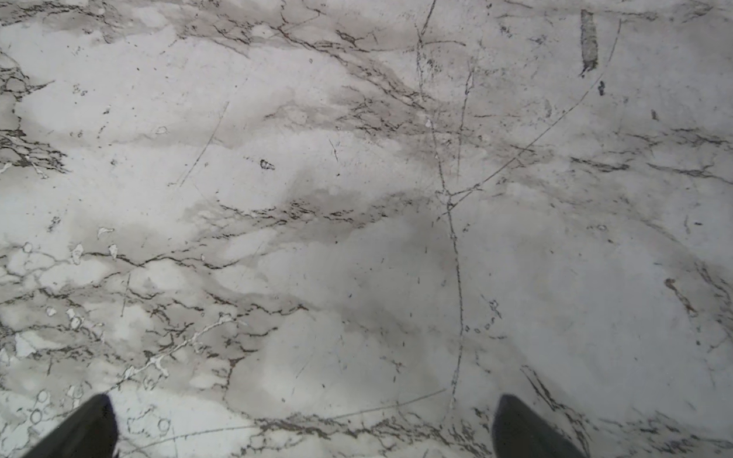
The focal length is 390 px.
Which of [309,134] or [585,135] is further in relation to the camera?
[585,135]

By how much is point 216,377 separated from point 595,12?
296 millimetres

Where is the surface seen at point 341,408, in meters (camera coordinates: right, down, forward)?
(-0.014, 0.076, 0.187)

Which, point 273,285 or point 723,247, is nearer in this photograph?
point 273,285

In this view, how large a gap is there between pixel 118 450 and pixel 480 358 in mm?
170

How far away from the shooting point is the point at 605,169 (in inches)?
9.18

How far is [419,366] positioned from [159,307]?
0.424 feet

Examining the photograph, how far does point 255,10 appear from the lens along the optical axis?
231 millimetres

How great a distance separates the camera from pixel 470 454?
191 millimetres

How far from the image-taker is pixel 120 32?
21.7 centimetres

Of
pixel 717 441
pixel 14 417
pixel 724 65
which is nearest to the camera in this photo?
pixel 14 417

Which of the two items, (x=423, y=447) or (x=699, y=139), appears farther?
(x=699, y=139)

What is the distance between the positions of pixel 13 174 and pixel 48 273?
0.060m

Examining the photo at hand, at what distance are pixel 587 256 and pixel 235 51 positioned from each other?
0.221 metres

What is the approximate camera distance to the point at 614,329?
0.213 meters

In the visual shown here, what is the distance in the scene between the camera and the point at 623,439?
7.95 inches

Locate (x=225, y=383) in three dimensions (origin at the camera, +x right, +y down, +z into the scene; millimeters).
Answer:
(-68, 67, 182)

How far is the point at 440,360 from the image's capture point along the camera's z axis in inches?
7.80

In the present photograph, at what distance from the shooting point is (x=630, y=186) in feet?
0.763

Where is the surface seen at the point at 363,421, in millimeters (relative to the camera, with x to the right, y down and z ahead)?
(-3, 81, 187)

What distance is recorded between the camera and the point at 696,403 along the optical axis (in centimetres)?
21.0

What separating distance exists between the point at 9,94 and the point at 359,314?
23.6 cm

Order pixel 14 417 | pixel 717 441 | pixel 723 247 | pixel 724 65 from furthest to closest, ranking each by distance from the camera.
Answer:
pixel 724 65 → pixel 723 247 → pixel 717 441 → pixel 14 417
